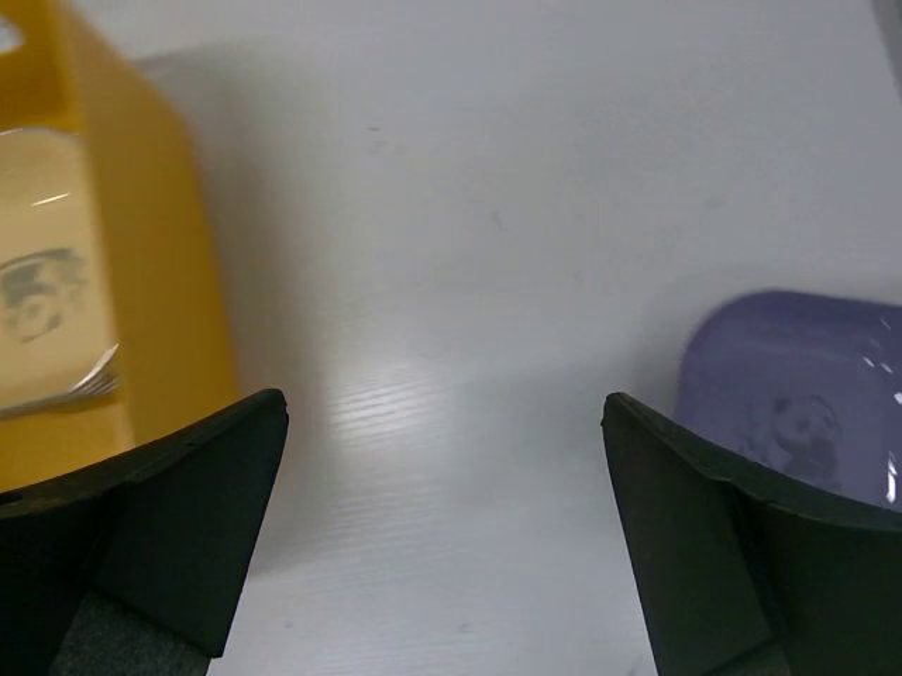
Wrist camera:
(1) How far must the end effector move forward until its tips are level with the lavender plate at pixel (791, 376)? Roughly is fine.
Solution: I'd say 4 in.
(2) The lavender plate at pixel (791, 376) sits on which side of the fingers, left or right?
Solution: right
